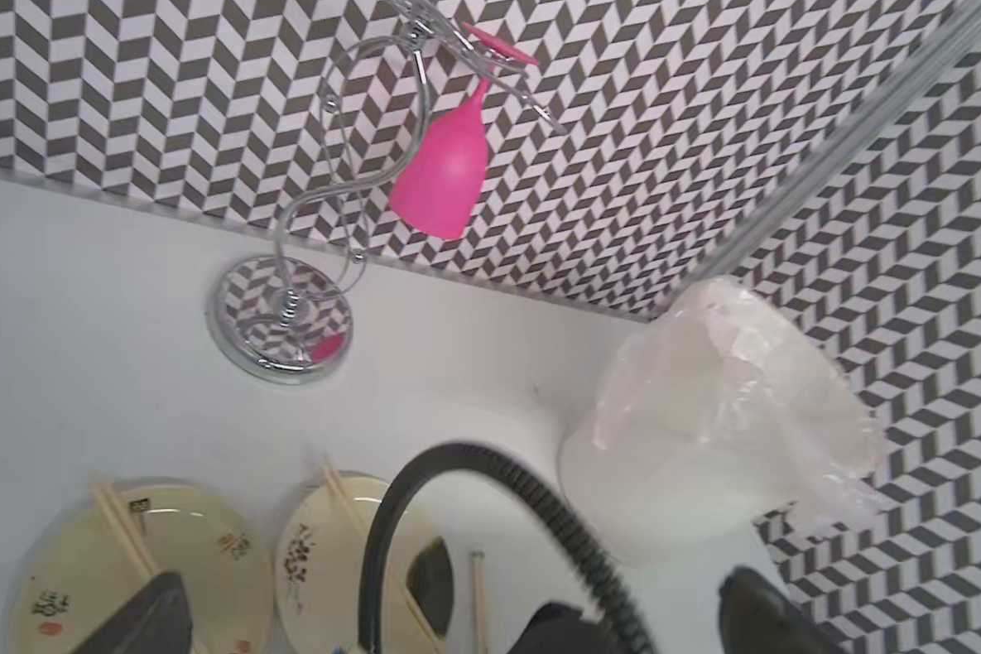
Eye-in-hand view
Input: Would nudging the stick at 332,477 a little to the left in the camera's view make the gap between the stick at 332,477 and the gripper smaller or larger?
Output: larger
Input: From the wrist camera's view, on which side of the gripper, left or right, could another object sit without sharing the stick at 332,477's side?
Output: right
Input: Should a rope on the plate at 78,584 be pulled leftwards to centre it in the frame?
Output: no
